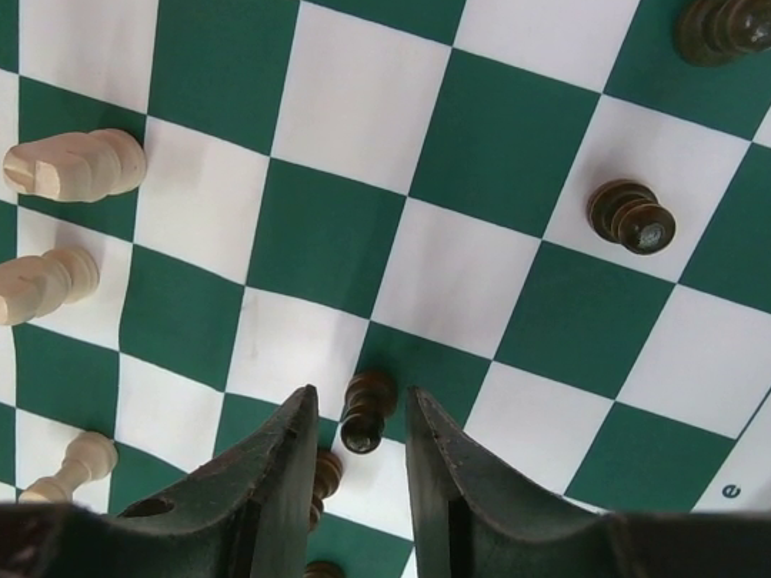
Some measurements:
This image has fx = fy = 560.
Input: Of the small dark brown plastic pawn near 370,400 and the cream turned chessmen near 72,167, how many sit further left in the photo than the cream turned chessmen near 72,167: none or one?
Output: None.
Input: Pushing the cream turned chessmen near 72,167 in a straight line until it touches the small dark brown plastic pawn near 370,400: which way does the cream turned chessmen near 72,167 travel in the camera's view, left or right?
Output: Right.
